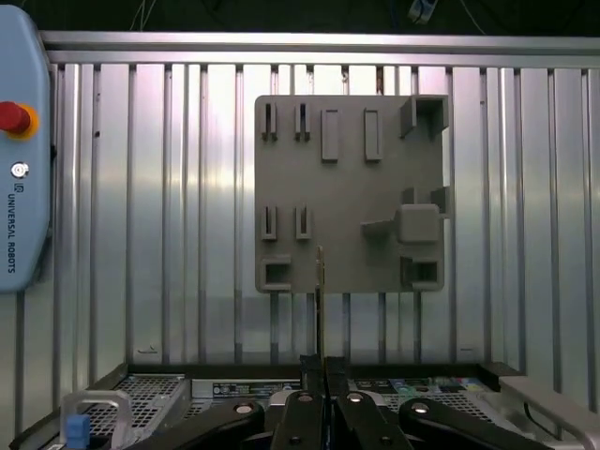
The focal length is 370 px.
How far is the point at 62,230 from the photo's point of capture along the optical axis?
40.6 cm

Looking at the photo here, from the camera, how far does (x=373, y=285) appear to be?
1.334 feet

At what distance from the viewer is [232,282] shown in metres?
0.41

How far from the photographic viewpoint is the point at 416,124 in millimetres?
412

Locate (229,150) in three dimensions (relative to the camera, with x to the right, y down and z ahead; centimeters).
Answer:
(-7.7, -8.9, 41.4)

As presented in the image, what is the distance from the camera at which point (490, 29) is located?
1.27 metres

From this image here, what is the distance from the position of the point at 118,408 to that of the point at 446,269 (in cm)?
34.3

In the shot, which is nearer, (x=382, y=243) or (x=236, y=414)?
(x=236, y=414)

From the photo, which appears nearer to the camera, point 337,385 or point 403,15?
point 337,385

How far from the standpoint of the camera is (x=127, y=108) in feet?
1.35

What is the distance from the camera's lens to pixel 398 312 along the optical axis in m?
0.41

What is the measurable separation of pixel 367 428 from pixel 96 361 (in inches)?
15.68

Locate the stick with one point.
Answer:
(321, 281)

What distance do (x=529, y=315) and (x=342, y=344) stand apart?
21.4 centimetres

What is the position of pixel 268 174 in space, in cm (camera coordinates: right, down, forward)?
(-3.3, -6.1, 40.6)

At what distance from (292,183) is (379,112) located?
12.1 centimetres

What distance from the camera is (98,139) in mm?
414

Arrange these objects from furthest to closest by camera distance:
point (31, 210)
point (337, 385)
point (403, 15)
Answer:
point (403, 15), point (31, 210), point (337, 385)
